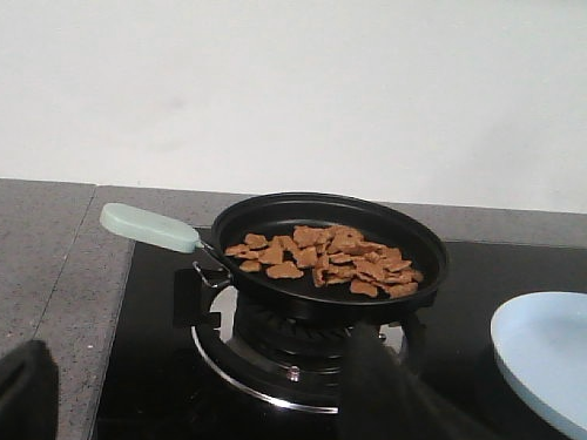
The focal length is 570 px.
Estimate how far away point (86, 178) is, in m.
0.680
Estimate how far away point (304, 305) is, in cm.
34.0
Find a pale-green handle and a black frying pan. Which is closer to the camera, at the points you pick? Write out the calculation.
Pale-green handle: pixel (149, 228), depth ≈ 35.4 cm
Black frying pan: pixel (270, 216), depth ≈ 47.0 cm
Compare the depths: 35.4 < 47.0
Closer to the camera: pale-green handle
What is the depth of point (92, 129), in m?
0.649
